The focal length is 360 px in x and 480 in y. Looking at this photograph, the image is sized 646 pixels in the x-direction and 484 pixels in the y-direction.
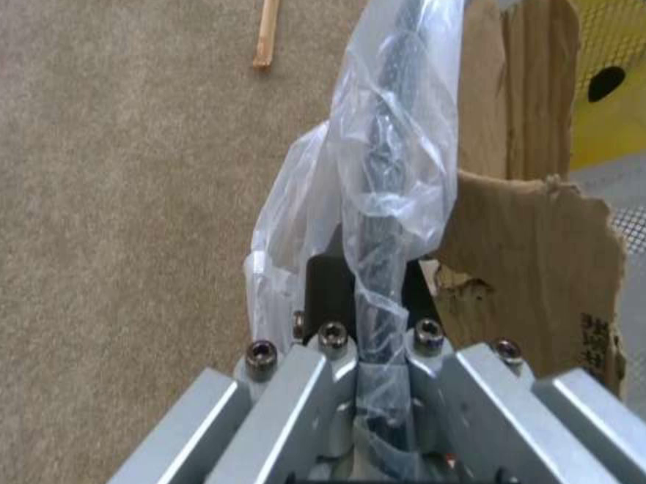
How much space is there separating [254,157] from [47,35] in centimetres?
27.5

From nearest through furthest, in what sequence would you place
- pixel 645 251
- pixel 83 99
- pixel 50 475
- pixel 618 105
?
pixel 618 105 < pixel 645 251 < pixel 50 475 < pixel 83 99

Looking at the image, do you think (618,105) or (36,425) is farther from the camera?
(36,425)

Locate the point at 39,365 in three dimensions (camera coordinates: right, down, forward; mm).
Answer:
(-257, 84, 319)

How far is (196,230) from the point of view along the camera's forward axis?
1.255ft

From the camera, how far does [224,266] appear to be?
0.38m

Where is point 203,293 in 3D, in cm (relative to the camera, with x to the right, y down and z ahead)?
(-12.2, 3.9, 36.3)

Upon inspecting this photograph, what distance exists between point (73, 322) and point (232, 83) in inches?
10.42

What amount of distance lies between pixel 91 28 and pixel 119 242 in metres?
0.23

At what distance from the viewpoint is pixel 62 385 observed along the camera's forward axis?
1.042 feet

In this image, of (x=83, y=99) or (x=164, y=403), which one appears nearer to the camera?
(x=164, y=403)

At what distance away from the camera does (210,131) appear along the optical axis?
42.2cm

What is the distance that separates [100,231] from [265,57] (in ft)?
0.82

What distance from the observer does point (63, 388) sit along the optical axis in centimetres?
31.7

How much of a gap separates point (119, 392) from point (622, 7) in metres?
0.40

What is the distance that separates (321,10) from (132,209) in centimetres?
32.7

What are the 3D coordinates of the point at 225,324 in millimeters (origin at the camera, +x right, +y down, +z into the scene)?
(-98, 62, 357)

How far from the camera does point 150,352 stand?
1.110 feet

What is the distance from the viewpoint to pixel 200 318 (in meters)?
0.35

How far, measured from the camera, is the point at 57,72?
41.5 centimetres

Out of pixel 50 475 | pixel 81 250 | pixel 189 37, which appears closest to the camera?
pixel 50 475

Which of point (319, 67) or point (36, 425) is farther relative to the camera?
point (319, 67)

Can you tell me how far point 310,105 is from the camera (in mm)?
458
